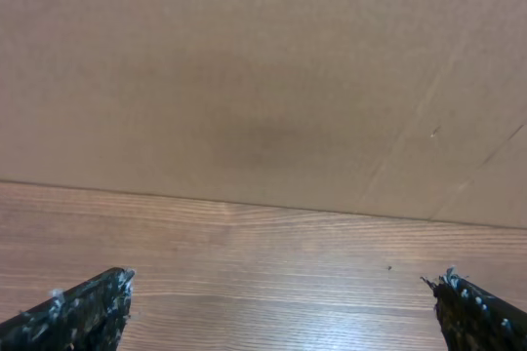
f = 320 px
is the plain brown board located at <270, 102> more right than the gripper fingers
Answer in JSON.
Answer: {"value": false}
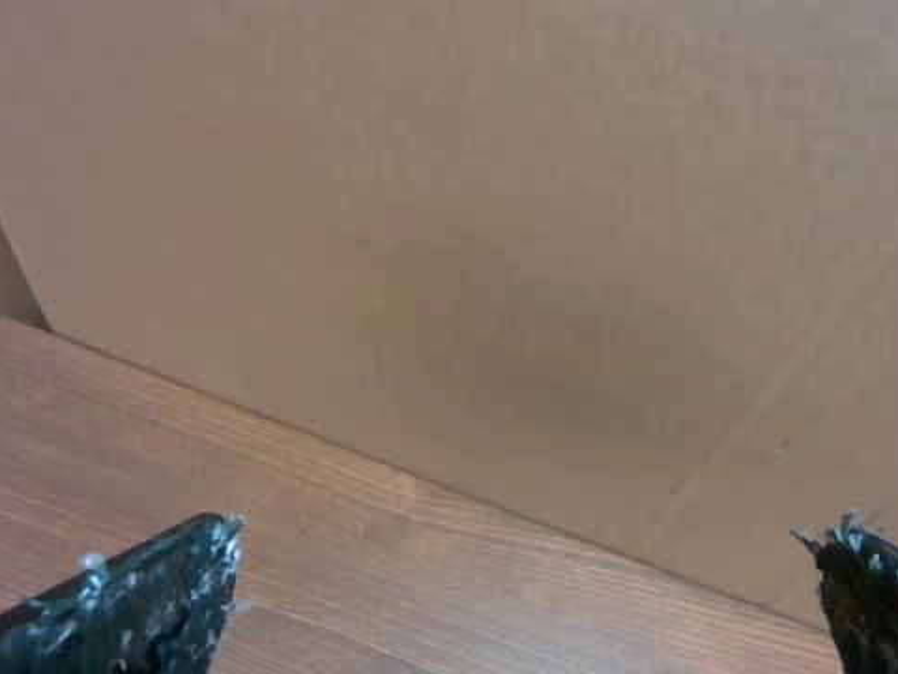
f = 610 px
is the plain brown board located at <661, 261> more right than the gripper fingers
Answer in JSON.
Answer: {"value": true}
